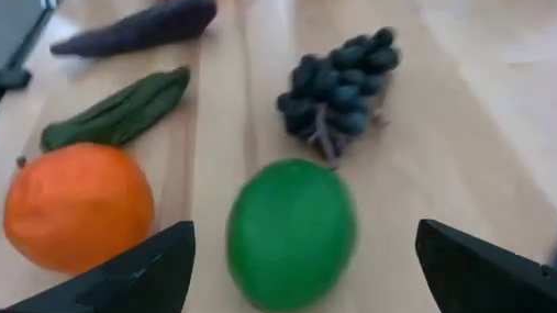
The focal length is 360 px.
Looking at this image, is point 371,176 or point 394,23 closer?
point 371,176

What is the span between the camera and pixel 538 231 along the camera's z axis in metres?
0.22

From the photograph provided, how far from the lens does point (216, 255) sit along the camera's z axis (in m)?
0.21

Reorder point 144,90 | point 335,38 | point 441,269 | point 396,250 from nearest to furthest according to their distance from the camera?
point 441,269 → point 396,250 → point 144,90 → point 335,38

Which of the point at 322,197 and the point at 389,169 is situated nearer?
the point at 322,197

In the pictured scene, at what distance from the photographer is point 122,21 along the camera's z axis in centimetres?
34.9

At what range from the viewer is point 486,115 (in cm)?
28.3

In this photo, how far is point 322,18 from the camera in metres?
0.39

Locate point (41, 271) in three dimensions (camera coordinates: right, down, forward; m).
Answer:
(-0.146, 0.071, 0.210)

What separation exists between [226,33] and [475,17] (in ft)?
0.85

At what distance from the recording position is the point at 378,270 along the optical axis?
0.20 meters

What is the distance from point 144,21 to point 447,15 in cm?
31.0

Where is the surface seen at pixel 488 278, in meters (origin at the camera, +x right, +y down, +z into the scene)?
(0.045, 0.026, 0.075)

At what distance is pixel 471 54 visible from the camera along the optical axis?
33.6 centimetres

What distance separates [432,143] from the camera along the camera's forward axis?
266 mm

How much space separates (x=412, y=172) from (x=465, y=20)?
0.724ft

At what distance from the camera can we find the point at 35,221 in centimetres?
16.8

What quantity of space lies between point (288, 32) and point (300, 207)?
0.26 metres

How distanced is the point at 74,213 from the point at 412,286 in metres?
0.18

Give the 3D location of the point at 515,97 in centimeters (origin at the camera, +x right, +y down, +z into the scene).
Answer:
(19.4, -4.8, 29.5)

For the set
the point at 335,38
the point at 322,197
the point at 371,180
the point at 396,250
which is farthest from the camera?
the point at 335,38

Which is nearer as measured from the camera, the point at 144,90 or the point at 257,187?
the point at 257,187

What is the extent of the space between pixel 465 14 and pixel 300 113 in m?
0.26
